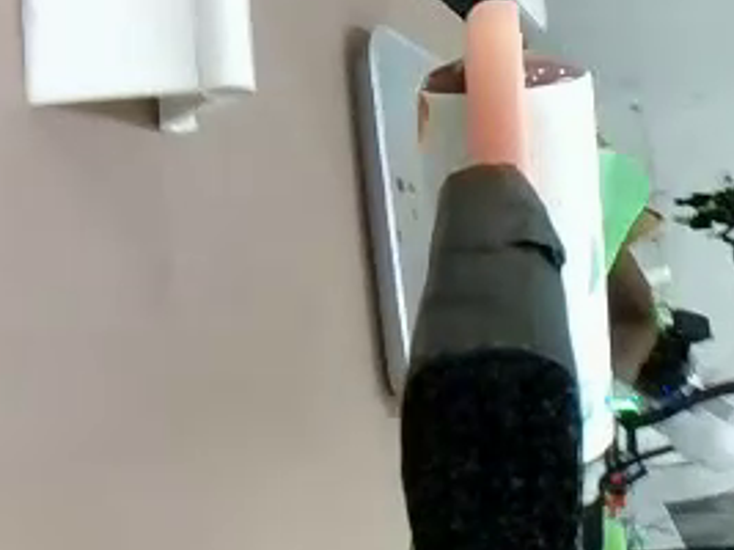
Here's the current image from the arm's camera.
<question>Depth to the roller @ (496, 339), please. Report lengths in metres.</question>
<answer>~0.092 metres</answer>
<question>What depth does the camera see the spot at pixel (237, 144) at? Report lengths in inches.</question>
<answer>~26.2 inches</answer>
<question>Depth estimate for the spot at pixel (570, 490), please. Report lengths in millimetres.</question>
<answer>~93 millimetres</answer>
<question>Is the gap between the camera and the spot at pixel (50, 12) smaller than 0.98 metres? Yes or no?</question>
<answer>yes</answer>
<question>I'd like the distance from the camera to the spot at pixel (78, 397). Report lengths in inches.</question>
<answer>~18.9 inches</answer>
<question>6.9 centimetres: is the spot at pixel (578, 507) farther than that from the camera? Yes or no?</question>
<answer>yes</answer>
